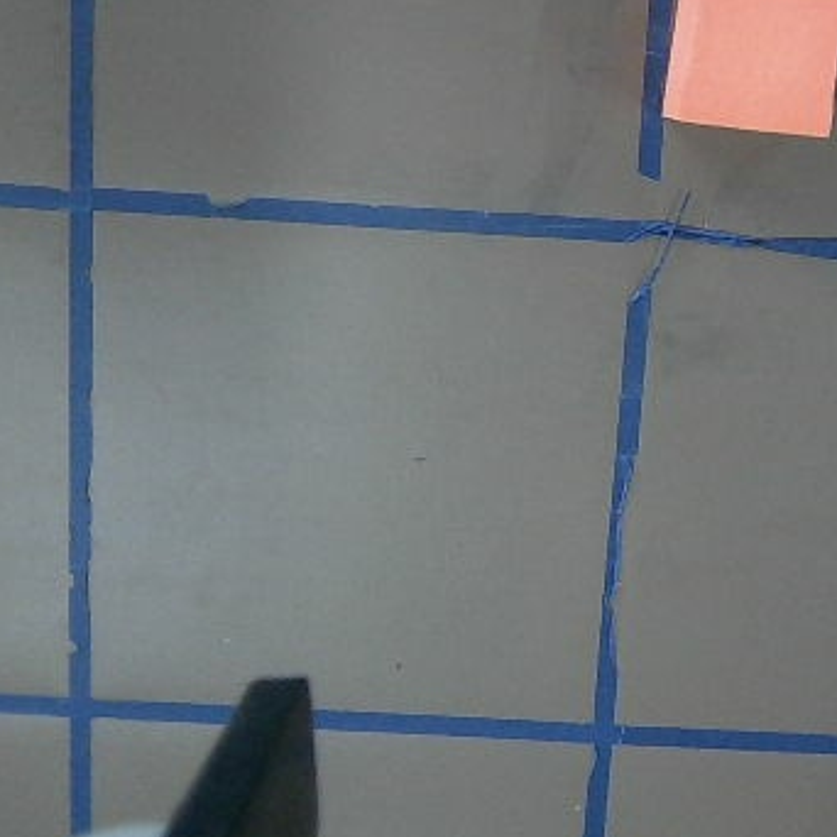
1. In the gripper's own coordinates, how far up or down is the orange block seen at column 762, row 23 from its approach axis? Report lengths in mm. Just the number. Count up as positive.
129
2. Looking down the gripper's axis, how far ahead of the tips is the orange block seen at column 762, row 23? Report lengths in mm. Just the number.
278
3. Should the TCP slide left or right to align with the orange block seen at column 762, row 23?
right
